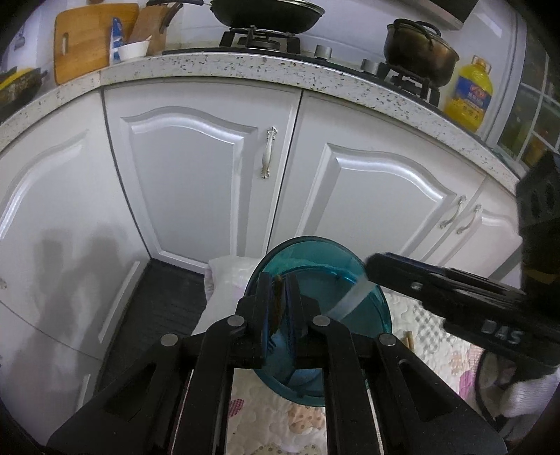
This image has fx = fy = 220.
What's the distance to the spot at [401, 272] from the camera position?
about 10.7 cm

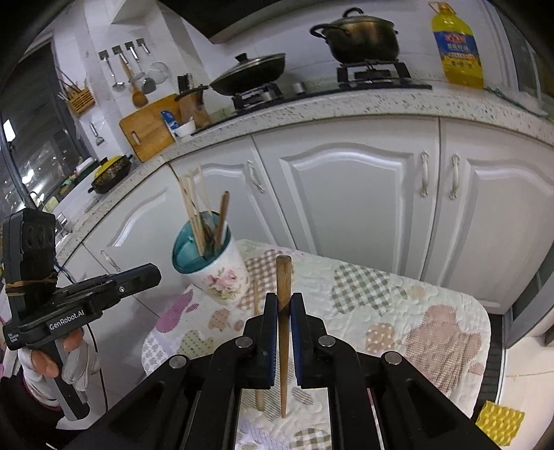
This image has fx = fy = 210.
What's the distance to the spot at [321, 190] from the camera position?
about 53.1 cm

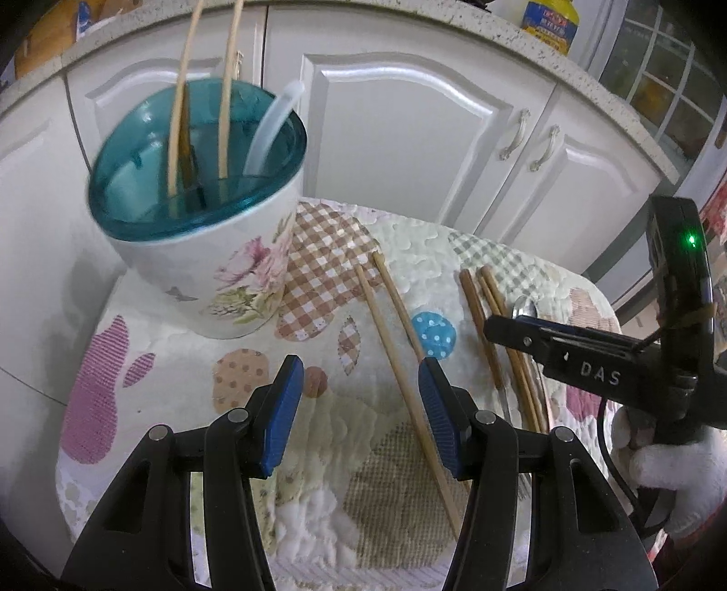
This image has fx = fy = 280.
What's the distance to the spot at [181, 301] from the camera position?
about 12.3 cm

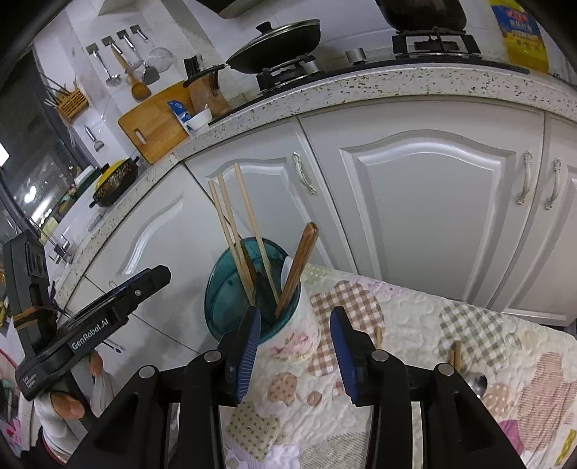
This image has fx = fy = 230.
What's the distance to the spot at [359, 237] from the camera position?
about 55.1 cm

